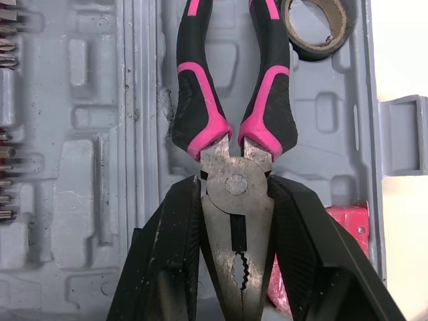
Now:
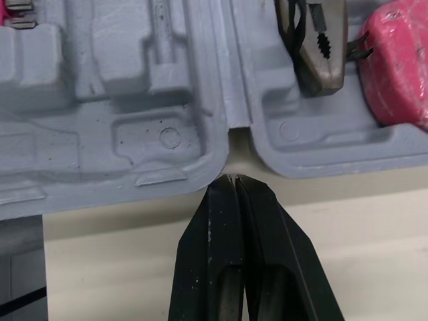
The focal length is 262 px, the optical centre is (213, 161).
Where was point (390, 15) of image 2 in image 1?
hidden
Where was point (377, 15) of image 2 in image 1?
hidden
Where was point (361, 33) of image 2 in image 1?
hidden
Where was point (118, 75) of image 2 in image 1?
[68, 264]
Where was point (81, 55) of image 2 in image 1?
[45, 231]
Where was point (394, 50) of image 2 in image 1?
hidden
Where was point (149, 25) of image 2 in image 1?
[92, 227]
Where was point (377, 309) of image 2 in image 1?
out of view
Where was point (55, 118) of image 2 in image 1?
[24, 278]
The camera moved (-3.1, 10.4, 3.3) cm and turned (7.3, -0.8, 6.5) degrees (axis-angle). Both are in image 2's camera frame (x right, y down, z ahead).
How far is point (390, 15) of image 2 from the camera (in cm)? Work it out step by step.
Match in image 1: hidden, so can't triangulate
Depth by eye ≈ 9.8 cm
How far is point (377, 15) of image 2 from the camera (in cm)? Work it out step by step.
Match in image 1: hidden, so can't triangulate
Depth by eye ≈ 10.0 cm
